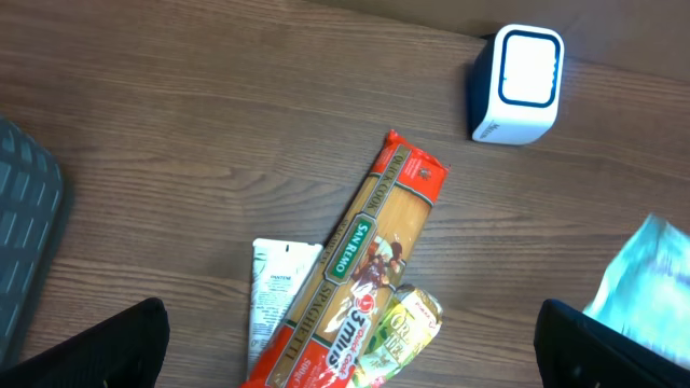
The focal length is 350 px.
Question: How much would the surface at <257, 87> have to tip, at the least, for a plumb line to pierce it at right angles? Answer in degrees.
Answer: 0°.

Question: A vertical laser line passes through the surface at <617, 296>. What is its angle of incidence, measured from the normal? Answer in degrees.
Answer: 3°.

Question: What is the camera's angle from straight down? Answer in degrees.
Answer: 17°.

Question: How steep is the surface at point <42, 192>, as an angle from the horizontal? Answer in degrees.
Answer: 85°.

